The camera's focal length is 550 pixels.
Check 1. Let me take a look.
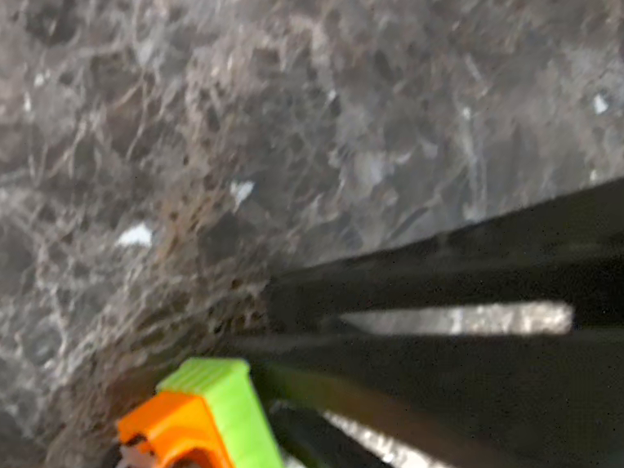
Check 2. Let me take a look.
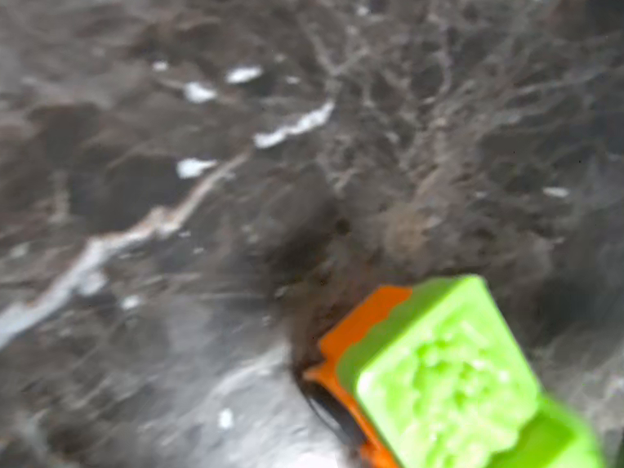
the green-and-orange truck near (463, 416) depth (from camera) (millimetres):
90
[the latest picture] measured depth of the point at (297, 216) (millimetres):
112
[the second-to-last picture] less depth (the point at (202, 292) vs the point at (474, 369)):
point at (474, 369)
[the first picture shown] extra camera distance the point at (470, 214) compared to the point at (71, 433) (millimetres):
78
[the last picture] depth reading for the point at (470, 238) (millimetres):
127
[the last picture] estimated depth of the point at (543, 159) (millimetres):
135
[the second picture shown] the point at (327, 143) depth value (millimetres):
115
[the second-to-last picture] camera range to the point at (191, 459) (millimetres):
94
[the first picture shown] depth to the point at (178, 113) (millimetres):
128
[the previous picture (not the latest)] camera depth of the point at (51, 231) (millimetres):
107
